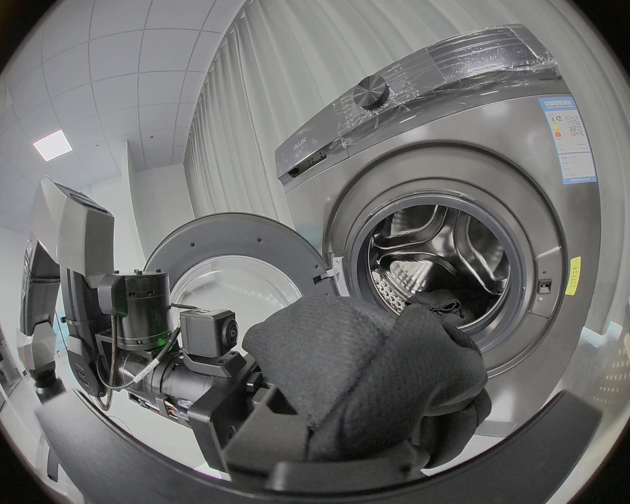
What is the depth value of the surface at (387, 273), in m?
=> Approximately 0.626 meters
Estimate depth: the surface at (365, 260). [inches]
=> Approximately 14.6 inches
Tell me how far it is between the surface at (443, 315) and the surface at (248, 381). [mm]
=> Approximately 443 millimeters
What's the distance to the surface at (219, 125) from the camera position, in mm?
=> Approximately 1442 millimeters
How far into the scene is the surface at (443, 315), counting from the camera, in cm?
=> Approximately 35.6 centimeters
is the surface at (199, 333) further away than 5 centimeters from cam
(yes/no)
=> Yes
